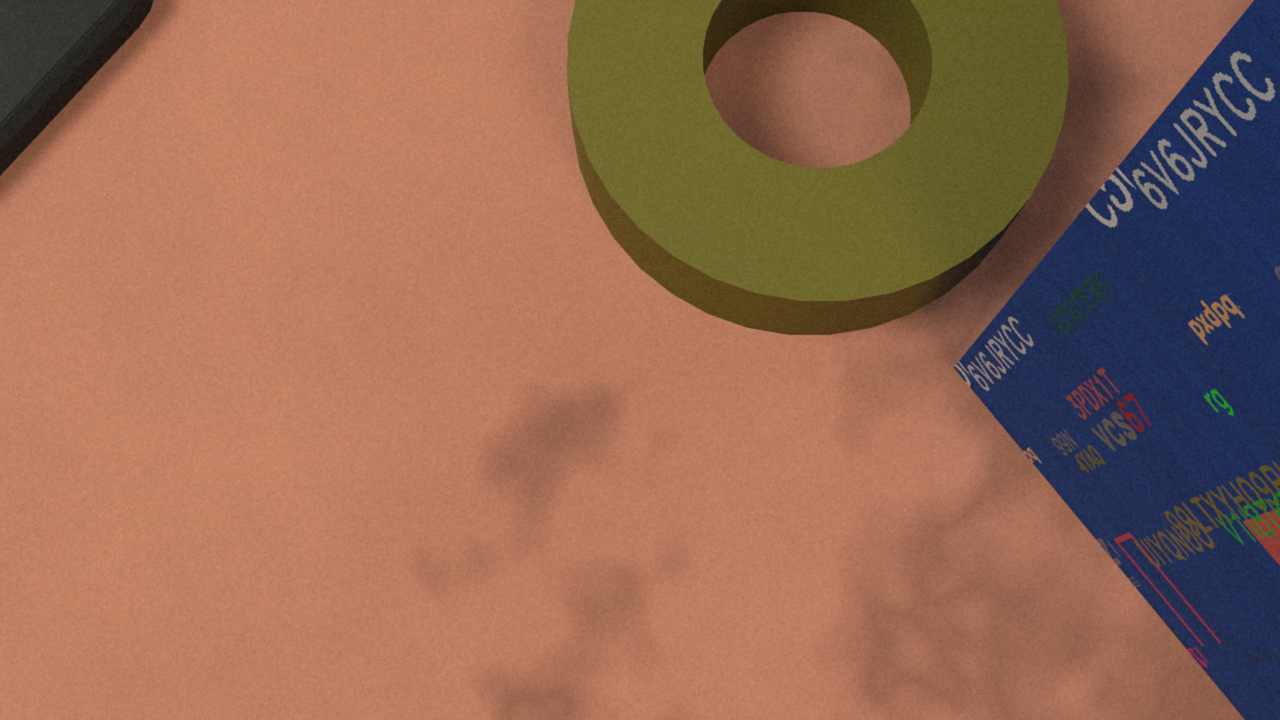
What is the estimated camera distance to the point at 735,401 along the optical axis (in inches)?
9.50

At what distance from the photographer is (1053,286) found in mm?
191

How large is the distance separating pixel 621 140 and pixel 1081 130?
7.2cm

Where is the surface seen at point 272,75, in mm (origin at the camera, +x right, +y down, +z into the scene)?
(-56, -43, 253)

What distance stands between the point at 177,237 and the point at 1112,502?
5.44 inches

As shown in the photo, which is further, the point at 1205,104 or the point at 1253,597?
the point at 1253,597

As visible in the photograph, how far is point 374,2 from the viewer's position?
256mm

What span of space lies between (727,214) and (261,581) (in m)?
0.083

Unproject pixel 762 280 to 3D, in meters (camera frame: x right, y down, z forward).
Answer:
(0.017, -0.011, 0.226)

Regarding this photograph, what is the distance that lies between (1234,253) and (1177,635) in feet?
0.320

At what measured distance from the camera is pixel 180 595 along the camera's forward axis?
0.771 feet

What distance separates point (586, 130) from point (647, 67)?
0.041 feet

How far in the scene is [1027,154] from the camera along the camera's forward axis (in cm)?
23.0

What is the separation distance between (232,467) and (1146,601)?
0.131m

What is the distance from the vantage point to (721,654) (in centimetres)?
23.3

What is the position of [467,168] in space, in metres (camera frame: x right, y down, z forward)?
(-0.026, -0.029, 0.249)

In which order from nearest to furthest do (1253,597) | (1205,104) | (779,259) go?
(1205,104) → (1253,597) → (779,259)

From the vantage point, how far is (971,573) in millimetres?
236

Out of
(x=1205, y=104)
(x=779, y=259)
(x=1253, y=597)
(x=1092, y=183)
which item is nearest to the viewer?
(x=1205, y=104)

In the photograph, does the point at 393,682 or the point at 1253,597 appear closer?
the point at 1253,597

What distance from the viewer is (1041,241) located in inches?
9.72

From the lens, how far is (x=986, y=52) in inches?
9.18
